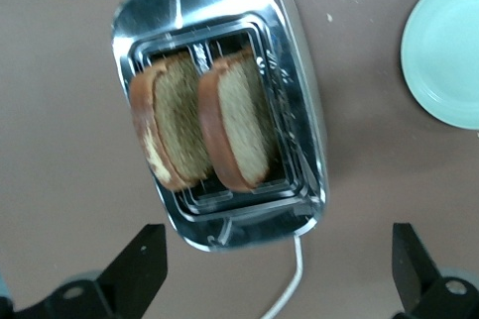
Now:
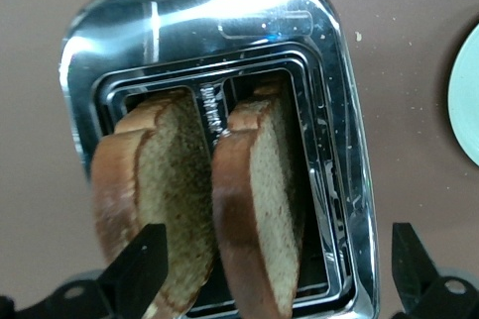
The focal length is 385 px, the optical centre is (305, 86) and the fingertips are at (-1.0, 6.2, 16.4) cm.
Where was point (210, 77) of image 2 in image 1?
[200, 39]
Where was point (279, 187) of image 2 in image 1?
[247, 109]
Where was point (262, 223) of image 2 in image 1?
[228, 121]
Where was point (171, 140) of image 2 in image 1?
[178, 80]
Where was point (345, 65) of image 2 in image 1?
[284, 27]
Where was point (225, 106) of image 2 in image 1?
[210, 58]
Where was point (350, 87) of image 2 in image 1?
[289, 40]
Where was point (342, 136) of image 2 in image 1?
[286, 73]
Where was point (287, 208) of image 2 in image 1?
[256, 126]
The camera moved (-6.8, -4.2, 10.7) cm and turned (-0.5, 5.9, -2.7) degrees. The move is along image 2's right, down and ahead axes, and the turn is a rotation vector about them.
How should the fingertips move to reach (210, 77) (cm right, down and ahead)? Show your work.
In image 1: (200, 39)
Lens distortion: small
Without the rotation = (200, 39) rotated by (0.5, -5.9, 2.7) degrees = (158, 28)
Disparity in x = 158 − 210 = -52 px
Pixels from centre = 158 − 305 = -147 px
Depth = (focal length × move right − pixels from centre × move ahead) / disparity = (385 × (-6.8) − (-147) × 10.7) / (-52) = (-2618 − (-1572.9)) / (-52) = -1045.1 / (-52) = 20.1 cm
Right of the camera = (x − centre x) × depth / focal length = (210 − 305) × 20.1 / 385 = -5.0 cm
Down from the camera = (y − centre y) × depth / focal length = (77 − 86) × 20.1 / 385 = -0.5 cm
From the fingertips = (right, down, depth) − fingertips = (-5.0, -0.5, 20.1) − (-1.0, 6.2, 16.4) = (-4.0, -6.7, 3.7) cm
If I closed now, would that point be between the fingertips? no
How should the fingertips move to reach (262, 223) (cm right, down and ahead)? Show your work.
In image 1: (228, 121)
Lens distortion: small
Without the rotation = (228, 121) rotated by (0.5, -5.9, 2.7) degrees = (184, 114)
Disparity in y = 114 − 223 = -109 px
Pixels from centre = 114 − 86 = 28 px
Depth = (focal length × move down − pixels from centre × move ahead) / disparity = (385 × (-4.2) − 28 × 10.7) / (-109) = (-1617 − 299.6) / (-109) = -1916.6 / (-109) = 17.6 cm
Right of the camera = (x − centre x) × depth / focal length = (262 − 305) × 17.6 / 385 = -2.0 cm
Down from the camera = (y − centre y) × depth / focal length = (223 − 86) × 17.6 / 385 = 6.3 cm
From the fingertips = (right, down, depth) − fingertips = (-2.0, 6.3, 17.6) − (-1.0, 6.2, 16.4) = (-1.0, 0.1, 1.2) cm
If I closed now, would that point be between the fingertips? maybe
